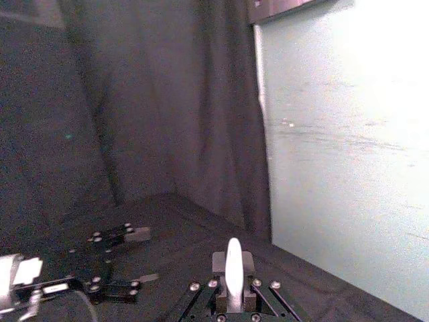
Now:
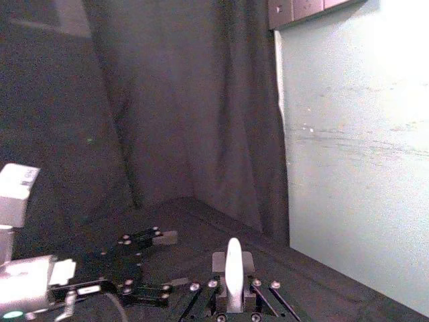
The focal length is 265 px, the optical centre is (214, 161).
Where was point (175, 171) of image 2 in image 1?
[156, 167]
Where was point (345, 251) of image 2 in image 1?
[324, 244]
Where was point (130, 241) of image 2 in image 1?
[100, 238]
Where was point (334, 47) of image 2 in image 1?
[312, 43]
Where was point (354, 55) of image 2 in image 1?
[331, 50]
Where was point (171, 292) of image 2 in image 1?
[139, 288]
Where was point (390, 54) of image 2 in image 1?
[364, 50]
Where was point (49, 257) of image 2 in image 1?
[13, 257]
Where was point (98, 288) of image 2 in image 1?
[65, 286]
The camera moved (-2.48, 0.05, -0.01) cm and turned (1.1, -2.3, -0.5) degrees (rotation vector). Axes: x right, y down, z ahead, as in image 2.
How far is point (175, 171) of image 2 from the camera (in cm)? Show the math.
Same point in image 1: (156, 167)
Lens distortion: small
With the camera's turn undone = (156, 167) rotated by (-1.1, 2.3, 0.5) degrees = (167, 172)
Shift in x = 167 - 175 = -8 px, too small to triangulate
Estimated depth ≈ 82.9 cm
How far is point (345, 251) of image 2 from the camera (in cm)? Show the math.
Same point in image 1: (324, 244)
Lens distortion: small
With the camera's turn undone = (324, 244) rotated by (-1.1, 2.3, 0.5) degrees = (337, 252)
Shift in x = 337 - 345 = -8 px, too small to triangulate
Estimated depth ≈ 76.1 cm
